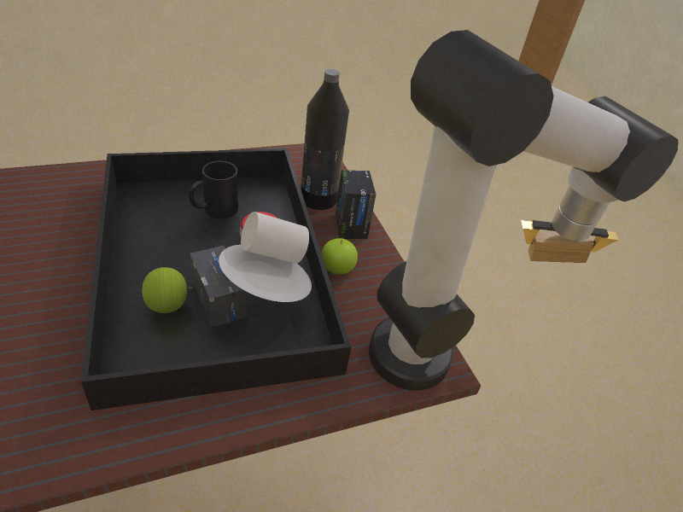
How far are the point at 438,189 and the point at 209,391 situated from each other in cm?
48.0

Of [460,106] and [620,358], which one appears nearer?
[460,106]

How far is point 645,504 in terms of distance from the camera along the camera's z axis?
179.3cm

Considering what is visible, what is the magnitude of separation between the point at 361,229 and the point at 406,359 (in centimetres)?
35.7

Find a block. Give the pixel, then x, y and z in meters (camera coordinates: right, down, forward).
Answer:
[559,248], at (0.381, -0.013, 0.946)

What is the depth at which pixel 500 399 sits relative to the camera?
2.036 meters

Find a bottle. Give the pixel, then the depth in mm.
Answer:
(324, 143), 1132 mm

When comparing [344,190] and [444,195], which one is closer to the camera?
[444,195]

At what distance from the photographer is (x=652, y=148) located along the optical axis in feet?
2.421

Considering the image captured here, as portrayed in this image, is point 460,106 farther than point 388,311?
No

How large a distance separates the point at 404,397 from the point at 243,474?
1.023 m

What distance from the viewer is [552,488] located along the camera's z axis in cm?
179.8

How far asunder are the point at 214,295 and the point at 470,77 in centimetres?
55.3

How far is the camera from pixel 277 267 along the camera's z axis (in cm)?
101.9

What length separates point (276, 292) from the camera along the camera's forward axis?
3.102ft

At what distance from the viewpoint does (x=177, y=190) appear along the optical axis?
123.6 centimetres

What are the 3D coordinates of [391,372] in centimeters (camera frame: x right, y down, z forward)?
(8.3, 19.3, 89.4)

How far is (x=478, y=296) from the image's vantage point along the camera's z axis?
2436mm

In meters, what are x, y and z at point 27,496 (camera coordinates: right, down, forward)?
(-0.416, 0.319, 0.717)

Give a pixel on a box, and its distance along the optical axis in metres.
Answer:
[217, 288], 0.924 metres
